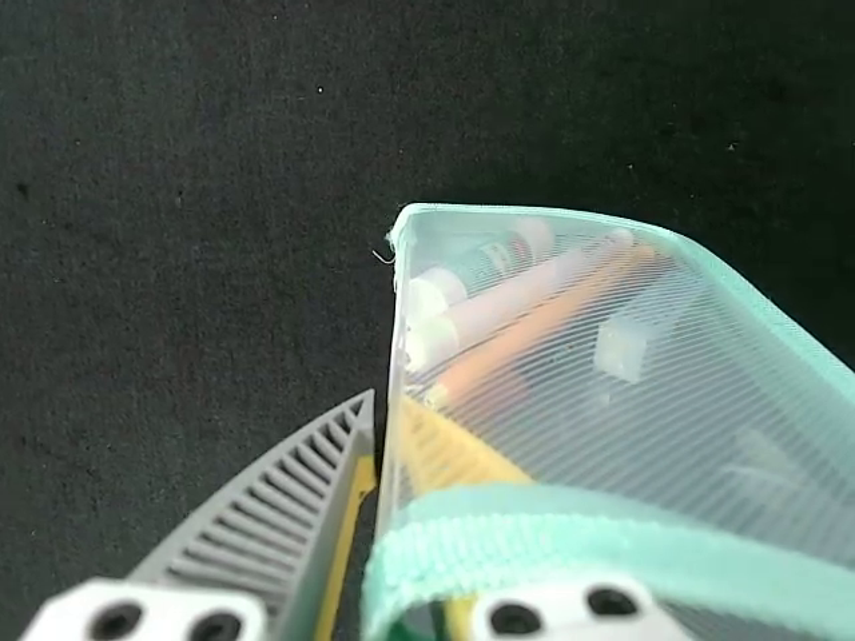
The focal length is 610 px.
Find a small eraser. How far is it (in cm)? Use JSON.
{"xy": [621, 345], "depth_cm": 20.8}
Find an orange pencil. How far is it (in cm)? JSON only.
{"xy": [535, 335], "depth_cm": 20.5}
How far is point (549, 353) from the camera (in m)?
0.203
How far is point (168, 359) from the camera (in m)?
0.255
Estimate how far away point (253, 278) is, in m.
0.246
